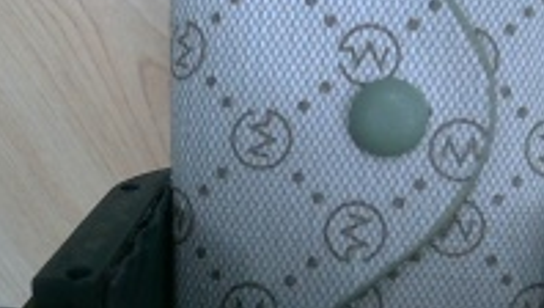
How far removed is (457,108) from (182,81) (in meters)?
0.038

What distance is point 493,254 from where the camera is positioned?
0.267 feet

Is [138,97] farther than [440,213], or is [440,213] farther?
[138,97]

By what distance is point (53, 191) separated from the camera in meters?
0.211

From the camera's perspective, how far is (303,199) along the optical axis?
8.2 centimetres

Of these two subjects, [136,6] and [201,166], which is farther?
[136,6]

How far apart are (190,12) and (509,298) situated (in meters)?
0.060

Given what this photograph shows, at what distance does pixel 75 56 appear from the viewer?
0.688 ft

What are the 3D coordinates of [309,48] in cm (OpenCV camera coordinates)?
(0.5, -1.4, 8.0)

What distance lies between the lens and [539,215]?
82 millimetres

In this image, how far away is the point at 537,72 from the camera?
79mm

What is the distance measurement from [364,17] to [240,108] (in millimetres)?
20

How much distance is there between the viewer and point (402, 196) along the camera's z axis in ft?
0.264

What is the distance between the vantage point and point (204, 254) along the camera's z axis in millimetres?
86

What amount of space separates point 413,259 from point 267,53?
35 mm

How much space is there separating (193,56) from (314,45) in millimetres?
17

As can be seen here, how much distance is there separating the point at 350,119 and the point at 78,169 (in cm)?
15.3

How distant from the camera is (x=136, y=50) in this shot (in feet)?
0.693

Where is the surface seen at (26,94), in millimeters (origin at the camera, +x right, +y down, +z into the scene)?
(-83, -20, 209)

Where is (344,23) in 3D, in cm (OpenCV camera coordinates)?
(1.0, -1.7, 7.9)

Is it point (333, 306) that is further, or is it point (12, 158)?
point (12, 158)
